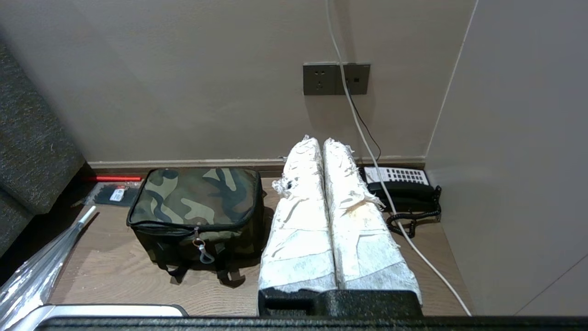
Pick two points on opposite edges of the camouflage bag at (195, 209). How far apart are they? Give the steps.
Real size ≈ 26.7 cm
Opposite edges: (194, 266), (197, 168)
Size in pixels = √((197 - 194)² + (266 - 168)²) = 98 px
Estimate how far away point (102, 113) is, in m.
0.89
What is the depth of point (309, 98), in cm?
84.4
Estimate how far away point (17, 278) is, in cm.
76.7
